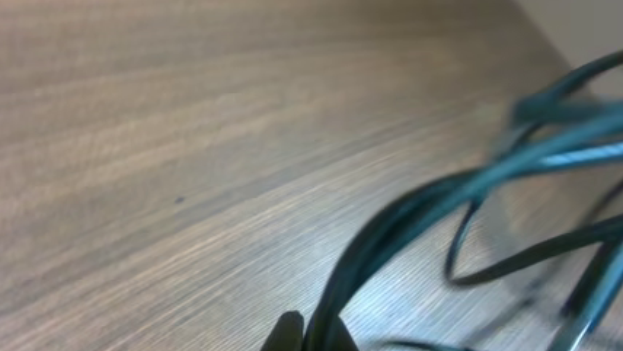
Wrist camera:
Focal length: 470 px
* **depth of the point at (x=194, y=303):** 30.2 cm
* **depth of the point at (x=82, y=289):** 27.5 cm
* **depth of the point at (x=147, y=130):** 34.8 cm
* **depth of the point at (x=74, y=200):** 29.8 cm
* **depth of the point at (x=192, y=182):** 34.5 cm
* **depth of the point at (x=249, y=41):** 45.0 cm
